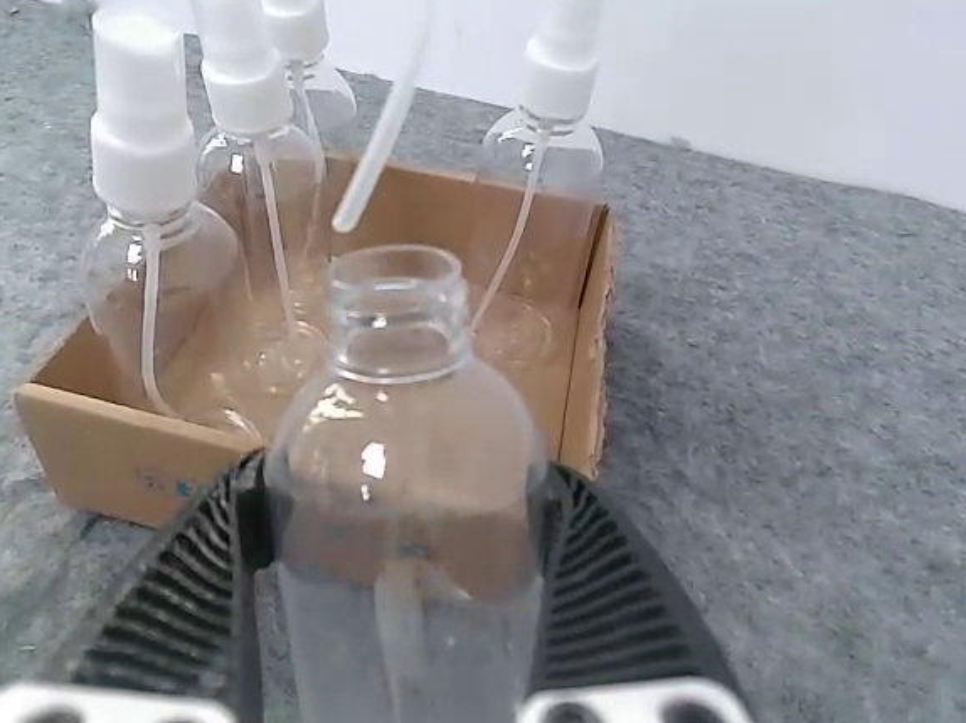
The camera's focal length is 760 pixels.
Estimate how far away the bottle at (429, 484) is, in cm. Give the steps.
Real size ~ 4.3 cm
Edges: (268, 484), (542, 484)
Size in pixels = 542 - 268 = 274 px
Depth = focal length * real size / size in pixels = 760 * 4.3 / 274 = 11.9 cm
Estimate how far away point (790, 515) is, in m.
0.30
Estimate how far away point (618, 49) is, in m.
0.48
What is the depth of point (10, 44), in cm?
55.1
